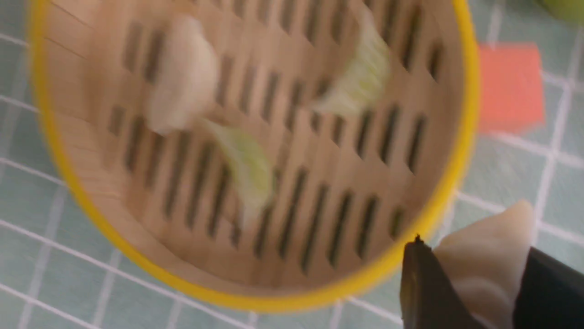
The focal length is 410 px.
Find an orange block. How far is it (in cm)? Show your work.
Position in the image: (512, 102)
Endpoints: (511, 44), (511, 132)
Size in pixels = 132 - 44 = 88 px
True size ≈ 4.7 cm
Depth = focal length · true size / size in pixels = 410 · 4.7 / 88 = 21.9 cm
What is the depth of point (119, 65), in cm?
25.2
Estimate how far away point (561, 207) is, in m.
0.248
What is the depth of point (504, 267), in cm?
9.7
